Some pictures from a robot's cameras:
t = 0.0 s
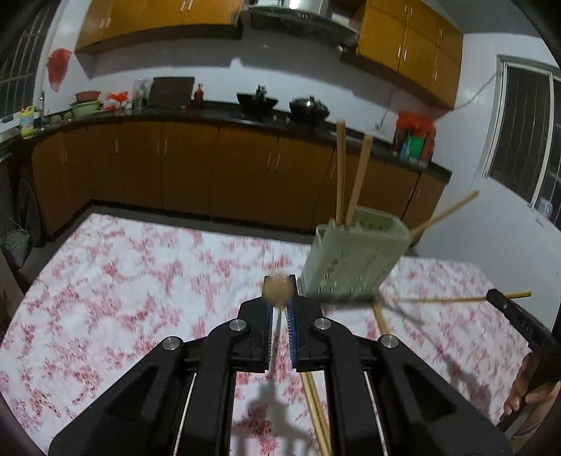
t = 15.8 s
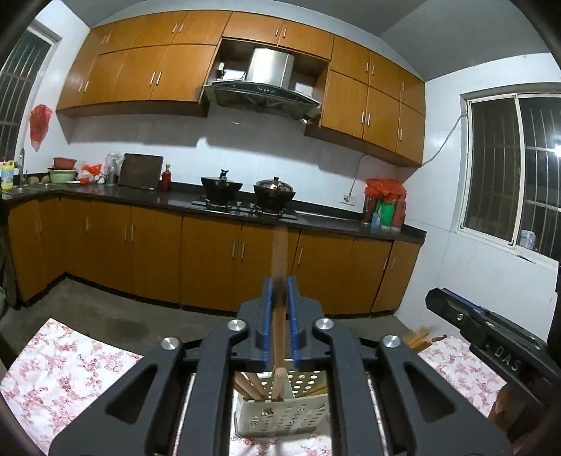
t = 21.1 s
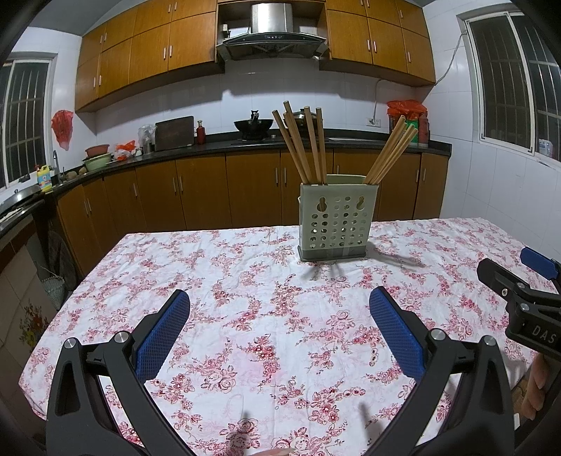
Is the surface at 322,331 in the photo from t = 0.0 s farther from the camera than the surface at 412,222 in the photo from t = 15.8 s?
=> No
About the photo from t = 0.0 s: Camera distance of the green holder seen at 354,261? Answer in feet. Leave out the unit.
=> 0.9
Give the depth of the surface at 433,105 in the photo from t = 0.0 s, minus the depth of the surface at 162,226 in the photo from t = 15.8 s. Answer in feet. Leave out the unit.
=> 1.1
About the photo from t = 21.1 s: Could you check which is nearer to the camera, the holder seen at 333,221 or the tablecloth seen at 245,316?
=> tablecloth
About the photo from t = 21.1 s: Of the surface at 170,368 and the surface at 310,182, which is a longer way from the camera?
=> surface at 310,182
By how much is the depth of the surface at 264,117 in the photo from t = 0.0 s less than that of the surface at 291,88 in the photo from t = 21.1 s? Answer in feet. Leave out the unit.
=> 1.1
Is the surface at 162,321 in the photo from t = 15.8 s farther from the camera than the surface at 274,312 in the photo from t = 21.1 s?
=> Yes
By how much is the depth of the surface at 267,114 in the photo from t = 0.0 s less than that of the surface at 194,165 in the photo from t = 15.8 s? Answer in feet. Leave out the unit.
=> 1.0
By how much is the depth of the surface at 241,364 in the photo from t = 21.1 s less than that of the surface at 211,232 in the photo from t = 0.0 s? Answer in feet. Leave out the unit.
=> 4.2
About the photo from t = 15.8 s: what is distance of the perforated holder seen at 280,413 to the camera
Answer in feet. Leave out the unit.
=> 0.6
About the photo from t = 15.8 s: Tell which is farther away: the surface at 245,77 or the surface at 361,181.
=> surface at 361,181
